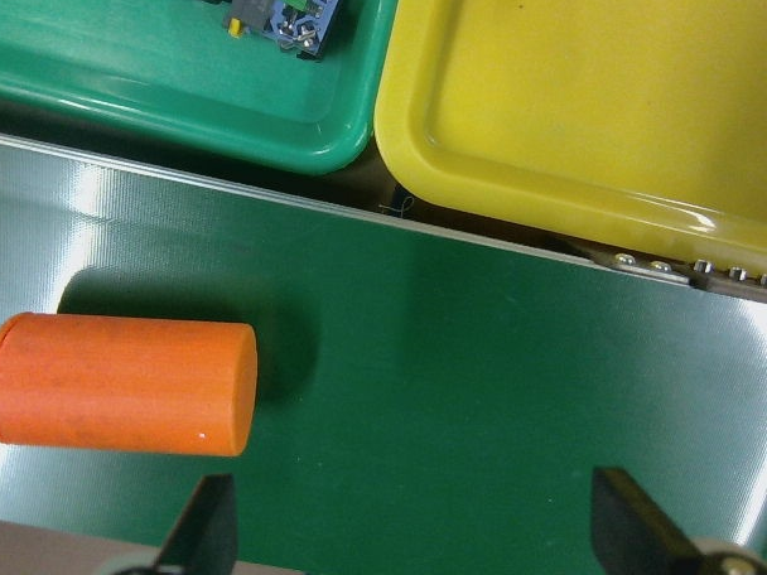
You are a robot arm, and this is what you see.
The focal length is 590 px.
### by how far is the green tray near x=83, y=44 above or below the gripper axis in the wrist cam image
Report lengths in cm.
14.6 centimeters up

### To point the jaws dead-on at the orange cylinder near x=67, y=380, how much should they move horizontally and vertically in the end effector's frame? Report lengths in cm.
10.4 centimeters to the left and 2.2 centimeters up

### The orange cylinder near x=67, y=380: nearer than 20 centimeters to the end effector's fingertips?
yes

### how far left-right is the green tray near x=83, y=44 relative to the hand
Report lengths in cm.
13.7 centimeters to the left

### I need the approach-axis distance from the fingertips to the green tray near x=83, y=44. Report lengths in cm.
roughly 11.4 centimeters

